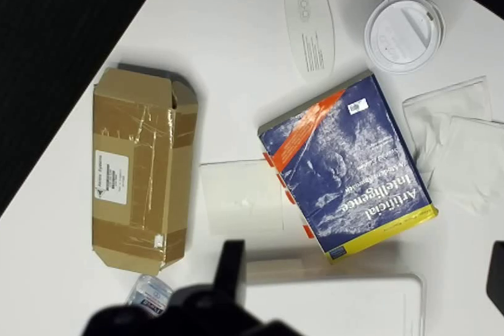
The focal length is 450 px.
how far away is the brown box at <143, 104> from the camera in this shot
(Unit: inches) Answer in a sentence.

Along the camera's viewing axis, the brown box at <143, 104> is 24.3 in out.

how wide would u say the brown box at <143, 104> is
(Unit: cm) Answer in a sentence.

The real width of the brown box at <143, 104> is roughly 14.0 cm.

